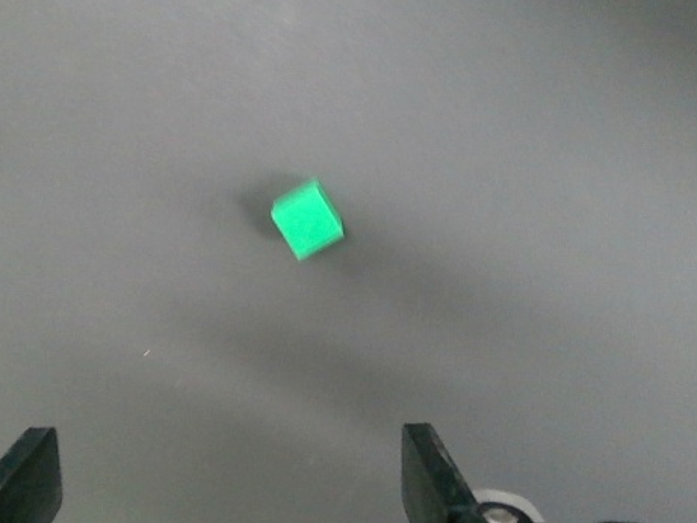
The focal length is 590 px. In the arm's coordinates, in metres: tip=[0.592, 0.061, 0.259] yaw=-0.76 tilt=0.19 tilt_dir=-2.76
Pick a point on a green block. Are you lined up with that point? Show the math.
Green block: pixel (306, 219)
Spot straight below the gripper: (283, 234)
Error right in the image ≈ 0.017 m
Error up in the image ≈ 0.014 m
Image right, in the arm's axes = (cos(yaw), sin(yaw)) = (cos(-0.76), sin(-0.76)) = (0.725, -0.689)
Image up, in the arm's axes = (-sin(yaw), cos(yaw)) = (0.689, 0.725)
Move = error right × image right + error up × image up = 0.017 × (0.725, -0.689) + 0.014 × (0.689, 0.725) = (0.022, -0.002) m
Target = tip + move = (0.592, 0.061) + (0.022, -0.002) = (0.614, 0.059) m
Length of the move = √(0.022² + (-0.002)²) = 0.022 m
Lined up (within 0.02 m)? 0.022 ≥ 0.02, so no
